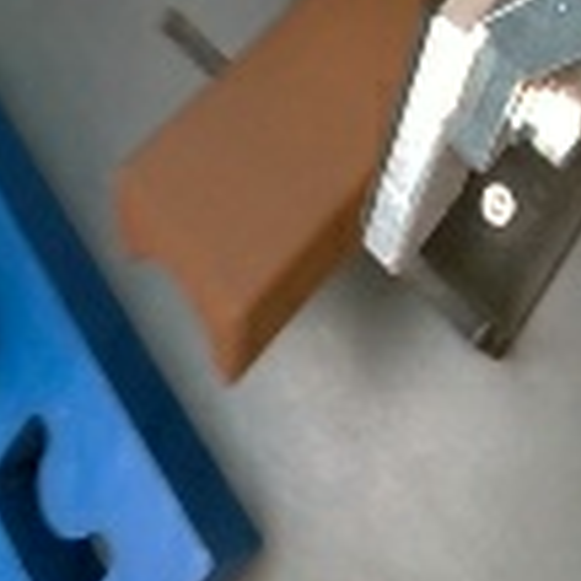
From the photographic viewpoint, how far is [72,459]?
0.962ft

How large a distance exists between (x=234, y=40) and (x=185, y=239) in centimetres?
14.4

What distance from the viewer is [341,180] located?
0.225 metres

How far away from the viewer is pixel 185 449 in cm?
31.5

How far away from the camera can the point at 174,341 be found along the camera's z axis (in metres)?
0.339

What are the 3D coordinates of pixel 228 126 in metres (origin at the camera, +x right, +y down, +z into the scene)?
(-0.017, -0.033, 0.228)

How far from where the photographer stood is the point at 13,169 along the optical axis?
0.337m

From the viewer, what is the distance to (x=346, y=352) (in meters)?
0.318

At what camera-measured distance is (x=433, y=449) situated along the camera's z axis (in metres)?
0.308

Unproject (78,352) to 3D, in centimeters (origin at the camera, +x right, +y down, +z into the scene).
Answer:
(-7.6, 1.7, 29.6)

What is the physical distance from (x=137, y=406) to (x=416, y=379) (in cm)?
9.9

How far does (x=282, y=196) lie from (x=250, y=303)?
1.03 inches

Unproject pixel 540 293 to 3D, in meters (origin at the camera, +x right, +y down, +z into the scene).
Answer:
(0.080, 0.000, 0.294)

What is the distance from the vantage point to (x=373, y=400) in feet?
1.031

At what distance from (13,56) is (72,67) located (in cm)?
3.4

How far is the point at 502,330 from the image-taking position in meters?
0.295

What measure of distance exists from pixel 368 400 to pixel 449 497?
0.036 metres
